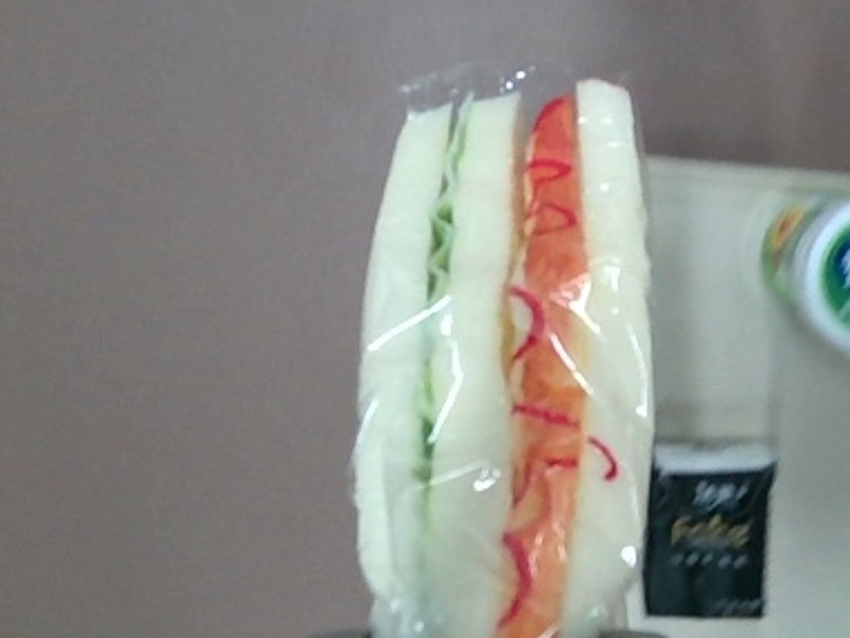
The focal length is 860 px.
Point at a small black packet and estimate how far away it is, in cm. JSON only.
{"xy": [706, 549], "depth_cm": 36.0}
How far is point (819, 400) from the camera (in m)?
0.379
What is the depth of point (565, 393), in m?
0.139
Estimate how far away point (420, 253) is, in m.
0.153
